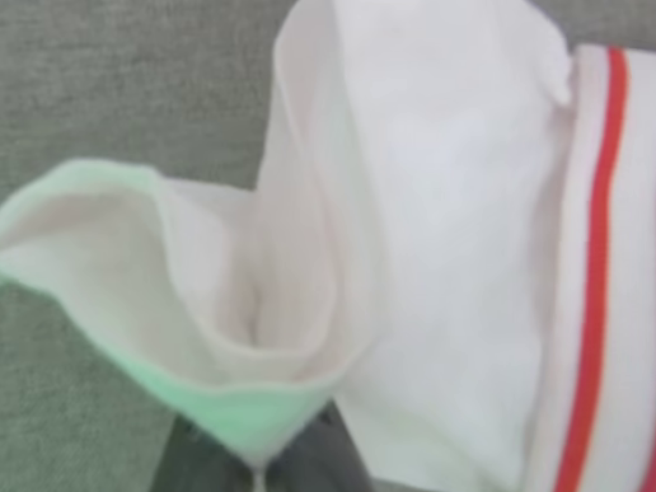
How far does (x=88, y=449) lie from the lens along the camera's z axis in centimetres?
12.3

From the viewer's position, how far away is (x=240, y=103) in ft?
0.427

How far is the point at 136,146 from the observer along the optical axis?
125mm

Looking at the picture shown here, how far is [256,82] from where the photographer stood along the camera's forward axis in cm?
13.1

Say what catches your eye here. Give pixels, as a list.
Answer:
- white sleeve (265, 301)

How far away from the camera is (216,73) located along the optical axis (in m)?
0.129

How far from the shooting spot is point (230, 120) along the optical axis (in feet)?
0.425

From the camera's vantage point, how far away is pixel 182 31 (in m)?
0.127

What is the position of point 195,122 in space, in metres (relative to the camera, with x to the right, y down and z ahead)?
(-0.028, -0.026, 0.128)

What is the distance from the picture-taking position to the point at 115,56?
12.4 centimetres

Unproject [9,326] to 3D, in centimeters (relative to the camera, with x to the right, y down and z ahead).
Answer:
(-6.4, 1.6, 11.9)
